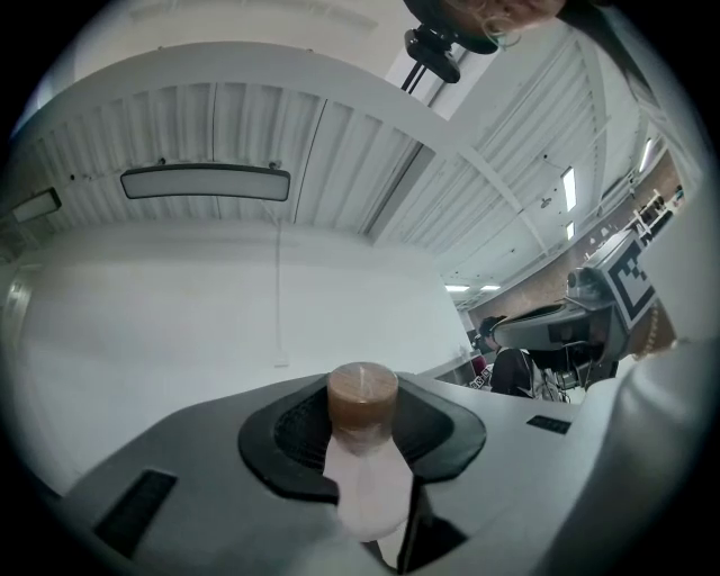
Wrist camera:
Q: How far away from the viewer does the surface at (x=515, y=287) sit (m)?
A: 5.371 m
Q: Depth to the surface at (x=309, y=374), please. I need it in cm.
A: 100.1 cm
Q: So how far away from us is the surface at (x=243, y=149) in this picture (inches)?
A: 35.1 in
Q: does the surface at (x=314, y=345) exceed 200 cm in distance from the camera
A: no
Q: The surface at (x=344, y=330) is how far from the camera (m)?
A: 1.274 m
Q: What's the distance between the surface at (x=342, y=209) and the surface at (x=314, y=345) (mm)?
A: 1338 mm
